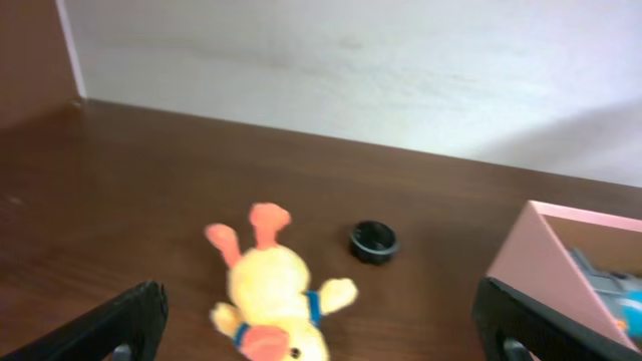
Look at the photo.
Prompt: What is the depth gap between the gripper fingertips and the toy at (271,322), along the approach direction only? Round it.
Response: About 4 inches

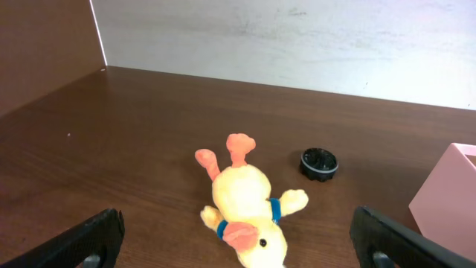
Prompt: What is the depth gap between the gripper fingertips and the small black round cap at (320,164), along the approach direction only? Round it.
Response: About 9 inches

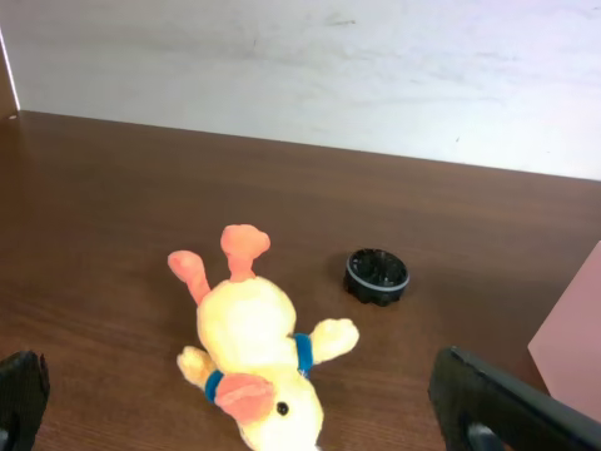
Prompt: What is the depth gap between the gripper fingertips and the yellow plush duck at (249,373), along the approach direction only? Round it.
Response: About 4 inches

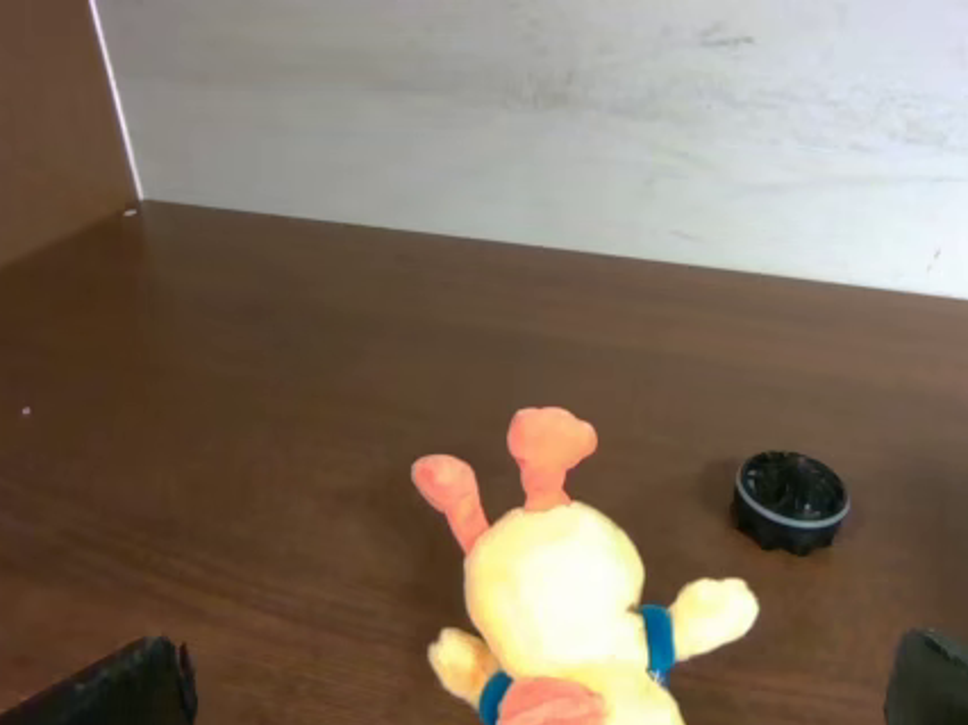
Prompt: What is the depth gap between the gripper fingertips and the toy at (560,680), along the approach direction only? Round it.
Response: About 4 inches

